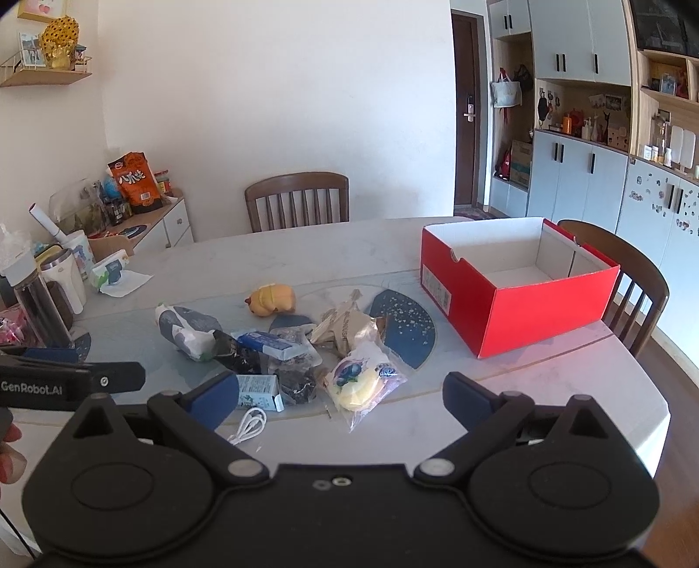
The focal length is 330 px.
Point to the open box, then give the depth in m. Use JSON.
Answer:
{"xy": [516, 306], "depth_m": 0.359}

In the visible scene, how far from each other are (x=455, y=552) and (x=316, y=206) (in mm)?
1451

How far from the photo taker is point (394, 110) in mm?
1253

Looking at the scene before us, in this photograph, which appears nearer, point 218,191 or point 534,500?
point 534,500

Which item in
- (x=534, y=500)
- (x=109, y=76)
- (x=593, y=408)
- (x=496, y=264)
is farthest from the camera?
(x=109, y=76)

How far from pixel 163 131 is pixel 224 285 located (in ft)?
3.341

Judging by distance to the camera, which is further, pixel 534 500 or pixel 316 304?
pixel 316 304

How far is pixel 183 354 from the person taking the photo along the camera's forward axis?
445 mm

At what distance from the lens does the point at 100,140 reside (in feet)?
3.298

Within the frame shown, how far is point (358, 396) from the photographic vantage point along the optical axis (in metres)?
0.326

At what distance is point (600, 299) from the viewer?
1.324ft

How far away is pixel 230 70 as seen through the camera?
104.0cm

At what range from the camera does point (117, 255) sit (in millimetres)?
637

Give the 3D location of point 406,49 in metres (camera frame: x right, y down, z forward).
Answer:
(0.277, -1.096, 1.097)

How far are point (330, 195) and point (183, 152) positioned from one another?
2.262 ft

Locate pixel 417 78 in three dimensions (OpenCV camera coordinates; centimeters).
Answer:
(33.4, -98.4, 118.0)

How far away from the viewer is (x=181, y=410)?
0.248 feet

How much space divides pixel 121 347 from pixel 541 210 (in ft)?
9.294
